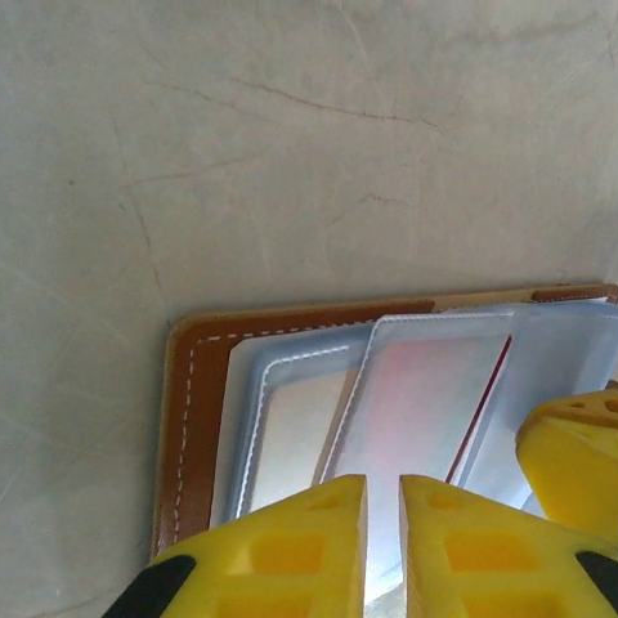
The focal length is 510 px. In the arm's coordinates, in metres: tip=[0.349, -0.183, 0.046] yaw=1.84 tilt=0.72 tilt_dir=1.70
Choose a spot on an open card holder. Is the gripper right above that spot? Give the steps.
Open card holder: pixel (187, 412)
Where the gripper would land: (305, 429)
Offset right in the image ≈ -0.022 m
Offset up in the image ≈ 0.018 m
Image right, in the arm's axes = (cos(yaw), sin(yaw)) = (cos(1.84), sin(1.84)) = (-0.266, 0.964)
Image up, in the arm's axes = (-sin(yaw), cos(yaw)) = (-0.964, -0.266)
Move = offset right × image right + offset up × image up = -0.022 × (-0.266, 0.964) + 0.018 × (-0.964, -0.266) = (-0.011, -0.026) m
New position = tip + move = (0.349, -0.183) + (-0.011, -0.026) = (0.338, -0.209) m
Distance to move = √((-0.011)² + (-0.026)²) = 0.028 m
Lined up (within 0.02 m)? 0.028 ≥ 0.02, so no
